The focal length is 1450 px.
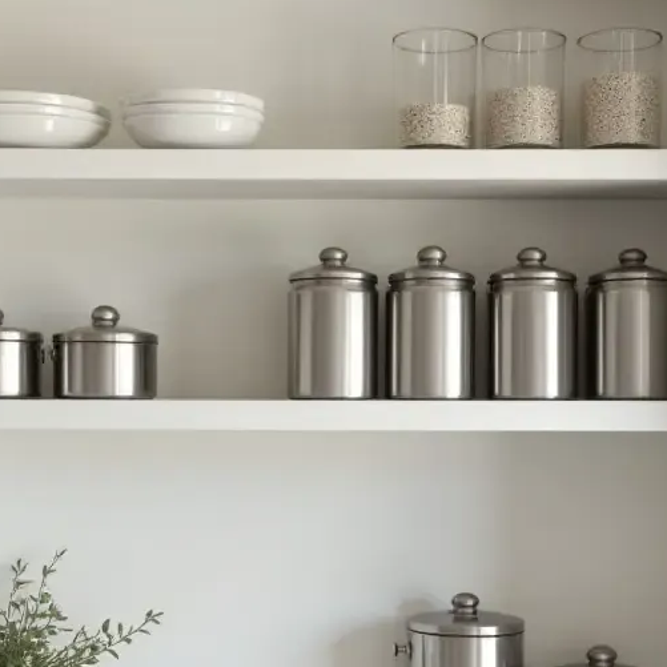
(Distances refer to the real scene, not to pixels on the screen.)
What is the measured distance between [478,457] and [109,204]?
72 cm

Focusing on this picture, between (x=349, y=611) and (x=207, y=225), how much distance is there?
66 cm

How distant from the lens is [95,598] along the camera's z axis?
231 centimetres

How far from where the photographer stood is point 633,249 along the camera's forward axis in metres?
2.23

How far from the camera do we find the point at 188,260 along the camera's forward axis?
2.35m

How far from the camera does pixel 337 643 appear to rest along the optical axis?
232 cm

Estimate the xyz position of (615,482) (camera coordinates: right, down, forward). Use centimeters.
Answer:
(46, 24, 235)

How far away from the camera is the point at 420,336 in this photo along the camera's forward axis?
214cm

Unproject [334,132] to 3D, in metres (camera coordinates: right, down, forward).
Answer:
(0.00, -0.32, 2.37)

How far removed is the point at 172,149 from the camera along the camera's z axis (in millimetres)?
2105

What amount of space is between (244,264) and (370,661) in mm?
673

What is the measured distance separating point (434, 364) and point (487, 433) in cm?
22

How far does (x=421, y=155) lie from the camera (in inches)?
82.3

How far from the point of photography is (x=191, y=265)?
2.35 m

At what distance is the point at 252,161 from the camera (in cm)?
208

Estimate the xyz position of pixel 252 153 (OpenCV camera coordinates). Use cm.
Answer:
(-12, -26, 209)

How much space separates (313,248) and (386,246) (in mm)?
118

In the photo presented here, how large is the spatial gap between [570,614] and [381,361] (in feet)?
1.74
